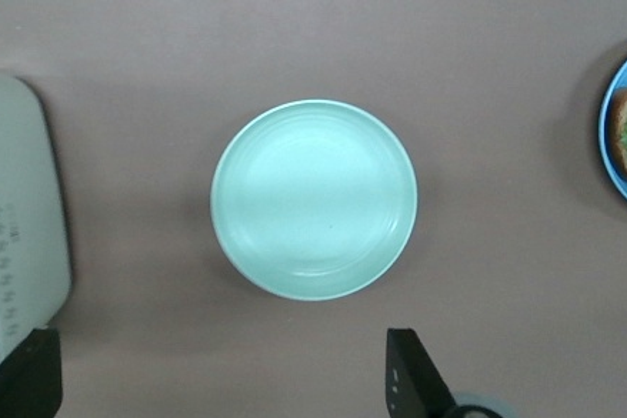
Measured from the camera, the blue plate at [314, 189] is 55.3 cm away.
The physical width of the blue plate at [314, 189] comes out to 20.0 cm.
